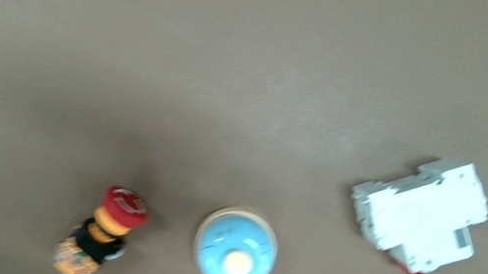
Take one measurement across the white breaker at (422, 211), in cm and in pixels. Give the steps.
Physical size ≈ 6.9 cm
Edges: (411, 175), (439, 267)
Size in pixels = √((439 - 411)² + (267 - 175)²) = 96 px
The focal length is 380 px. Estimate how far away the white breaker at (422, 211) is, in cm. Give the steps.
Depth = focal length × physical size / size in pixels = 380 × 6.9 / 96 = 27.3 cm
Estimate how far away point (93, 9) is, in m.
0.30
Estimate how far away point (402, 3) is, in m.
0.28
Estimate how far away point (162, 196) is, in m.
0.32
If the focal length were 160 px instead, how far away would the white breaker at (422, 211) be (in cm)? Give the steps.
Depth = focal length × physical size / size in pixels = 160 × 6.9 / 96 = 11.5 cm
